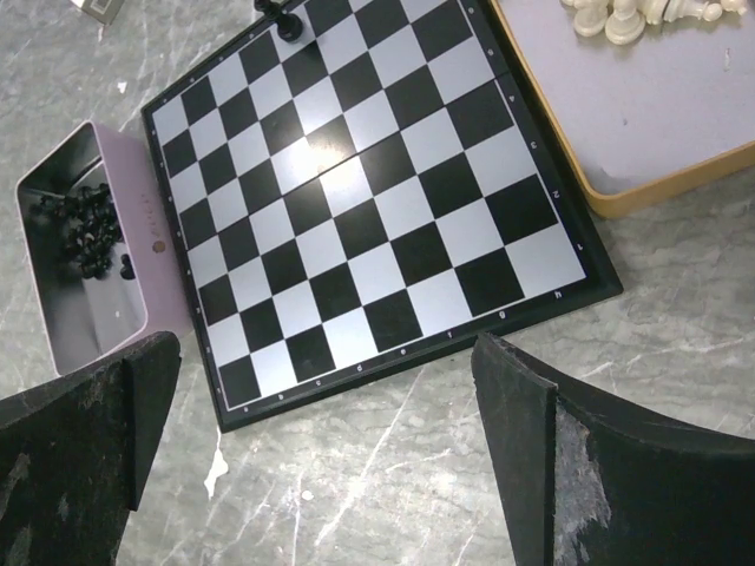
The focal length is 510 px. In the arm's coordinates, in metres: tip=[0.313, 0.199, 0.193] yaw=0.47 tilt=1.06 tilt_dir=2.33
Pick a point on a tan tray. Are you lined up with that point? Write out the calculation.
Tan tray: at (684, 118)
Going straight down, the gripper lands at: (475, 343)
Gap right in the picture ~ 0.116 m
Gap up in the picture ~ 0.118 m
Picture right, in the arm's axes = (cos(yaw), sin(yaw)) = (cos(0.47), sin(0.47)) = (0.892, 0.453)
Picture up, in the arm's axes = (-sin(yaw), cos(yaw)) = (-0.453, 0.892)
Move = gap right * picture right + gap up * picture up = 0.116 * (0.892, 0.453) + 0.118 * (-0.453, 0.892) = (0.050, 0.158) m
Target = tip + move = (0.313, 0.199) + (0.050, 0.158) = (0.363, 0.357) m
Length of the move = sqrt(0.050**2 + 0.158**2) = 0.166 m
Lined up (within 0.02 m)? 0.166 >= 0.02, so no
